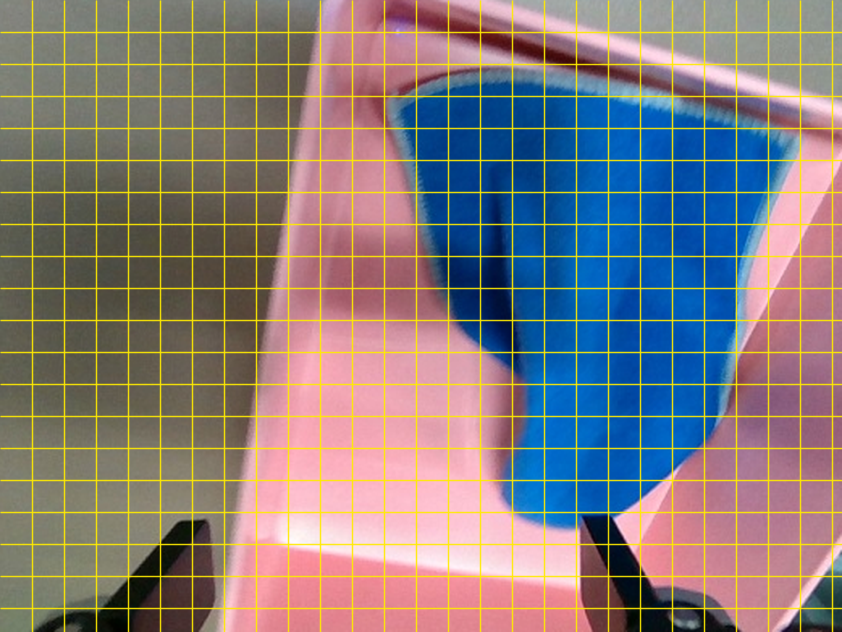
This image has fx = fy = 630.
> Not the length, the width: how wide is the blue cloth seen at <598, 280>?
18.3 cm
